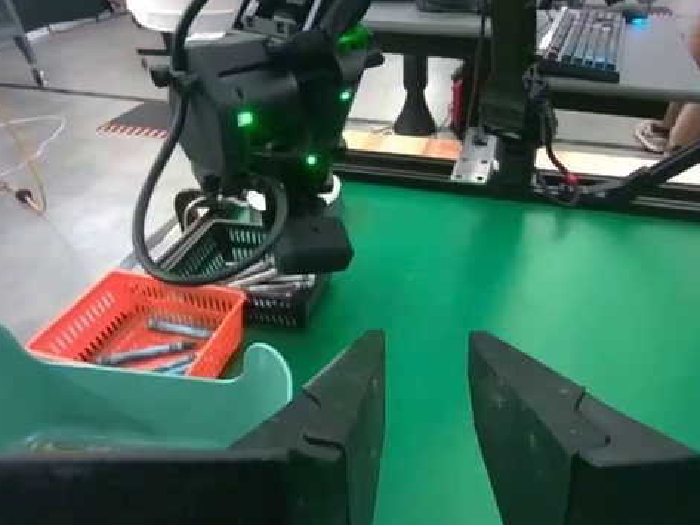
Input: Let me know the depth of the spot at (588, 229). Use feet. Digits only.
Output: 1.9
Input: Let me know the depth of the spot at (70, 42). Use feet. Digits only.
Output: 15.5
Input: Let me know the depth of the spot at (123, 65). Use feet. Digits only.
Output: 13.5
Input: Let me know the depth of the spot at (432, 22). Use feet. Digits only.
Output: 3.0
